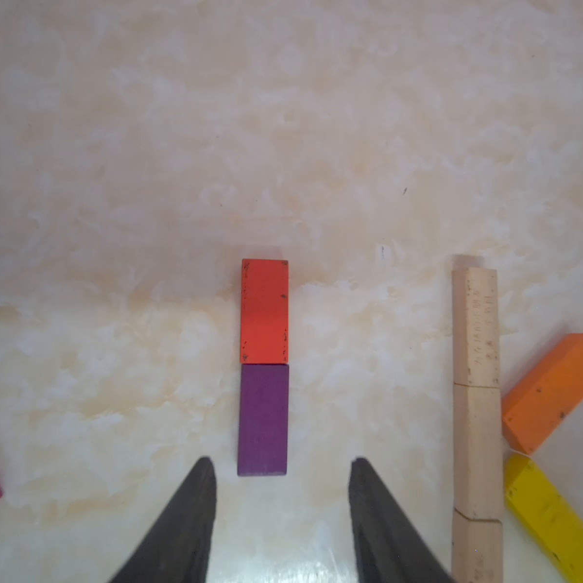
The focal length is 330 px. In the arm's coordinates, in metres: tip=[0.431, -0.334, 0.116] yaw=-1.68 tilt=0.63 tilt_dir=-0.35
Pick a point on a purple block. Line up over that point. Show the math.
Purple block: at (265, 379)
Spot straight below the gripper: (254, 405)
Offset right in the image ≈ 0.006 m
Offset up in the image ≈ 0.015 m
Image right, in the arm's axes = (cos(yaw), sin(yaw)) = (cos(-1.68), sin(-1.68)) = (-0.109, -0.994)
Image up, in the arm's axes = (-sin(yaw), cos(yaw)) = (0.994, -0.109)
Move = offset right · image right + offset up · image up = 0.006 · (-0.109, -0.994) + 0.015 · (0.994, -0.109) = (0.014, -0.008) m
Goal = tip + move = (0.431, -0.334) + (0.014, -0.008) = (0.445, -0.342) m
Length of the move = √(0.014² + (-0.008)²) = 0.016 m
Lined up to begin with (within 0.02 m)? 0.016 < 0.02, so yes
